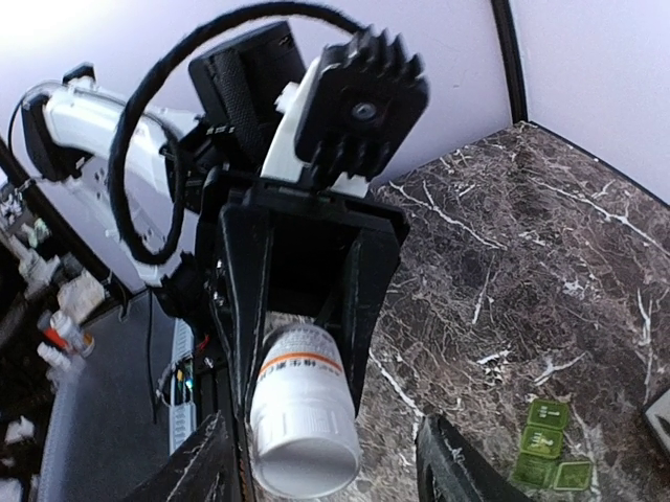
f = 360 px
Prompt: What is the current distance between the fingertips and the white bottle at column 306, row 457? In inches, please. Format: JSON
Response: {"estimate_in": 0.5}

